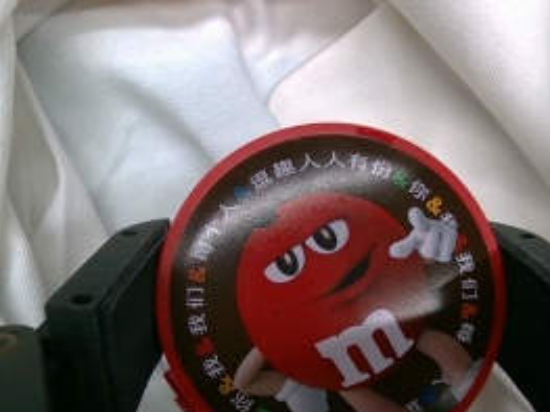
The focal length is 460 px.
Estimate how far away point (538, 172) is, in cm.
15.0
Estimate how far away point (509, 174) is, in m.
0.153
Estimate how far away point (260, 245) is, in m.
0.071
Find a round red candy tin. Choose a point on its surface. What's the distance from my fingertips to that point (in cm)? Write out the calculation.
Where the fingertips would meet: pixel (333, 259), depth ≈ 11.2 cm
Round red candy tin: pixel (331, 287), depth ≈ 7.1 cm
Forward = object depth - fingertip depth = 7.1 - 11.2 = -4.1 cm
Right of the fingertips ≈ -0.4 cm
Down from the fingertips ≈ 0.4 cm
Distance = √(forward² + right² + down²) = √((-4.1)² + (-0.4)² + 0.4²) = 4.1 cm
